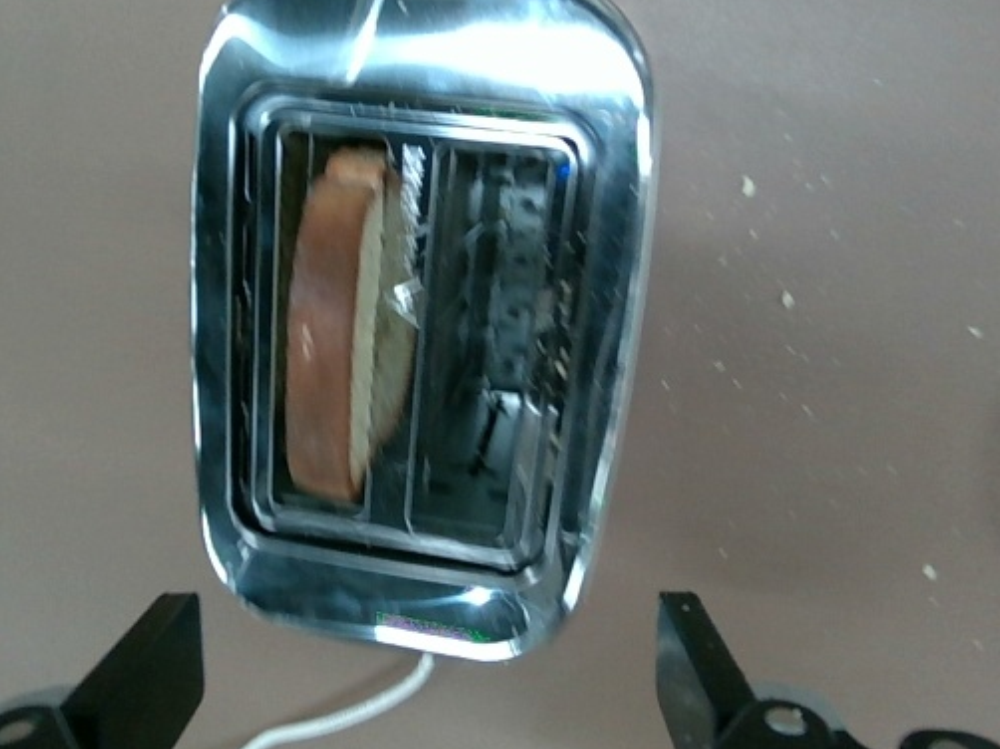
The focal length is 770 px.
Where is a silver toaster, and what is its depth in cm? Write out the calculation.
Location: (499, 84)
Edges: (192, 253), (643, 283)
Span in the image = sqrt((643 - 192)**2 + (283 - 253)**2) = 452 px
Actual span ~ 14.9 cm
Depth = focal length * actual span / span in the image = 770 * 14.9 / 452 = 25.4 cm
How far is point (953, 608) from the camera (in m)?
0.451
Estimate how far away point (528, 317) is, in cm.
26.0
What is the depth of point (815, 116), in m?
0.392
